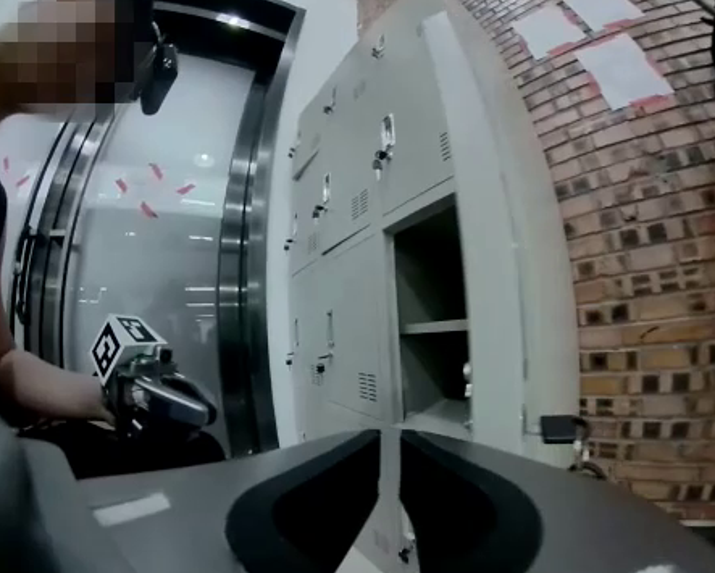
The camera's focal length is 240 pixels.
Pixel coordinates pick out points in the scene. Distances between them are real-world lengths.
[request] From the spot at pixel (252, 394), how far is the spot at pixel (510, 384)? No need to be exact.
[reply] About 103 cm.
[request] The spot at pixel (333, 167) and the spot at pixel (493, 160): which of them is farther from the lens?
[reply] I think the spot at pixel (333, 167).
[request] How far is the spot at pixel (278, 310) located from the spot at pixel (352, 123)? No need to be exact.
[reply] They're about 76 cm apart.
